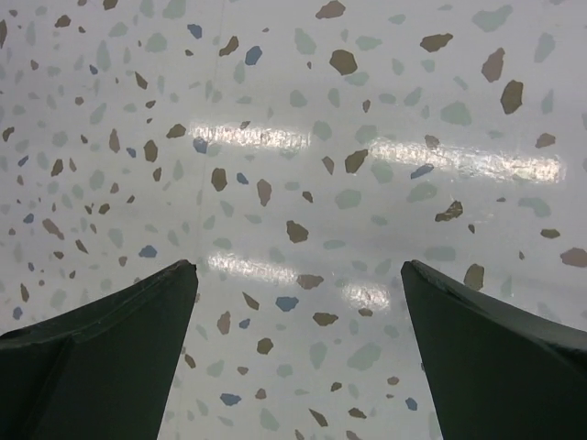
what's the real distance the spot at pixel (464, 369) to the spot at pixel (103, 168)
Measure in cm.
approx. 33.5 cm
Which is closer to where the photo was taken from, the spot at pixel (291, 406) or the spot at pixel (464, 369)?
the spot at pixel (464, 369)
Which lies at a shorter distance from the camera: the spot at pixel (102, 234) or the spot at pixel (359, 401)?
the spot at pixel (359, 401)
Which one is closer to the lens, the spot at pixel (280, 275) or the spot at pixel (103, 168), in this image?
the spot at pixel (280, 275)
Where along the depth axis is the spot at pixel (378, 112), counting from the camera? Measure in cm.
approx. 25.1 cm
